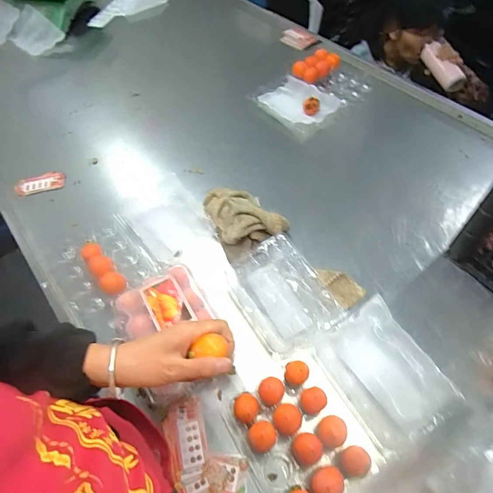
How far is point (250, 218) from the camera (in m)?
0.695
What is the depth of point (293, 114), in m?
0.999
